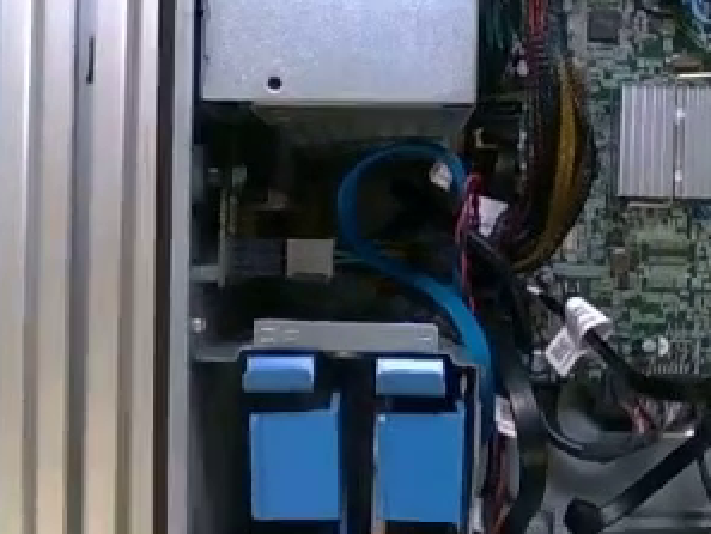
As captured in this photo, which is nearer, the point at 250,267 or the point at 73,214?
the point at 250,267

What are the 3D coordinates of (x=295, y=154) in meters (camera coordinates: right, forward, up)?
(-0.018, 0.285, 0.034)

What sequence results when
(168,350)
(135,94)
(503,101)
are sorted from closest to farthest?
1. (168,350)
2. (503,101)
3. (135,94)

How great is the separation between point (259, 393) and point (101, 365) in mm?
177

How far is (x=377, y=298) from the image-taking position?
28.4 cm

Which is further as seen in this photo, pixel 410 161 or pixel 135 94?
pixel 135 94

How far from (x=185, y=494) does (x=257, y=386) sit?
0.098ft

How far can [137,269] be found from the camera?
38.3 cm

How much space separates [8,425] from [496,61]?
9.50 inches

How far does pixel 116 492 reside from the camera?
385 mm

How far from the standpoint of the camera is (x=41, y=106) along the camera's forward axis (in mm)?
383

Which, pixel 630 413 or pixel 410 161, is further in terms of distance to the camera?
pixel 630 413

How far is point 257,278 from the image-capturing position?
0.256m

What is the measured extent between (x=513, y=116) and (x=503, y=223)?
0.060 meters

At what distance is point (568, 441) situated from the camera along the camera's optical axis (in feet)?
1.169

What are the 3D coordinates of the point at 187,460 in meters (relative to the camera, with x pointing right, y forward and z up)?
(-0.039, 0.218, -0.045)

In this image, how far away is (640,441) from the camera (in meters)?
0.350

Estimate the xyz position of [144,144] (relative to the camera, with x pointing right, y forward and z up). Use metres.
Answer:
(-0.085, 0.383, 0.049)

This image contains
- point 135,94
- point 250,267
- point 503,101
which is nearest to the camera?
point 250,267

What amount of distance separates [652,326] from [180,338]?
0.680ft

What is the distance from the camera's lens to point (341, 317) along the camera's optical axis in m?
0.274

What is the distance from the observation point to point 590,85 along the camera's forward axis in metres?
0.354

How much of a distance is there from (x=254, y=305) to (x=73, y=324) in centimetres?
15.2
